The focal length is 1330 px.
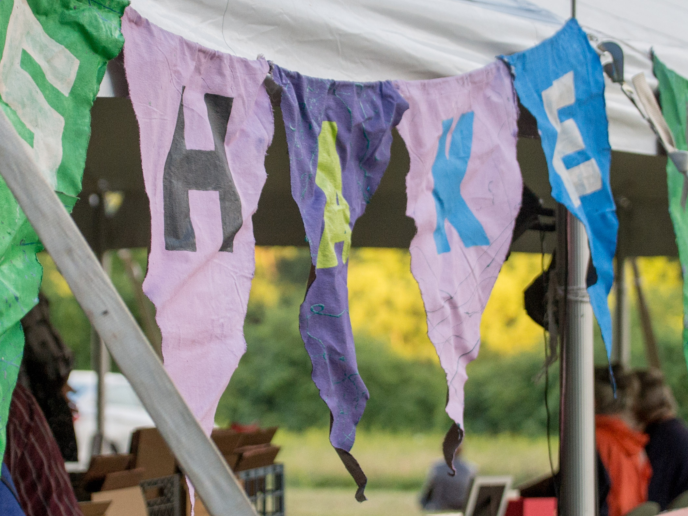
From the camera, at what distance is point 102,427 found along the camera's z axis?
706 cm

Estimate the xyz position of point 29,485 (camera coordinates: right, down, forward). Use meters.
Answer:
(-0.67, 0.48, 2.83)

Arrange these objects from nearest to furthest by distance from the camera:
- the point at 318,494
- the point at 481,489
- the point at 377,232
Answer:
1. the point at 481,489
2. the point at 377,232
3. the point at 318,494

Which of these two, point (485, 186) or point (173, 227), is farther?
point (485, 186)

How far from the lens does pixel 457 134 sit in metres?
2.79

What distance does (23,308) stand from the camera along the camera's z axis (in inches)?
73.2

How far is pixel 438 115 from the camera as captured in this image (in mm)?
2750

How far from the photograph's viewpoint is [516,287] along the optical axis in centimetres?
1833

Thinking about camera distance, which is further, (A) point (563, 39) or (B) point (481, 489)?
(B) point (481, 489)

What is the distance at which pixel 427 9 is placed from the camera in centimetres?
278

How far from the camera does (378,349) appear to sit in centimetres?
1931

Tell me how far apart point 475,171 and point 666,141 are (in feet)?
1.76

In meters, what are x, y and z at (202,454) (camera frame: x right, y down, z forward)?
(-0.17, 0.24, 1.61)

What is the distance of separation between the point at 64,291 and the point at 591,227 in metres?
19.7

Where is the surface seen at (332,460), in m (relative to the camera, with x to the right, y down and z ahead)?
(-0.16, 2.78, 18.25)

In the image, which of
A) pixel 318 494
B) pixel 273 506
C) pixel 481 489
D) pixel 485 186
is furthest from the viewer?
pixel 318 494

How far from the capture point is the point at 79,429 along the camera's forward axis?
54.6 ft

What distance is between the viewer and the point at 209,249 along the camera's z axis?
2.21m

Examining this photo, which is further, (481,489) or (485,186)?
(481,489)

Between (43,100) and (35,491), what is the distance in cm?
112

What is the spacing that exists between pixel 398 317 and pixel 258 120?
55.0 feet

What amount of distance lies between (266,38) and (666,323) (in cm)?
1579

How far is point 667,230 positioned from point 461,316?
473 cm
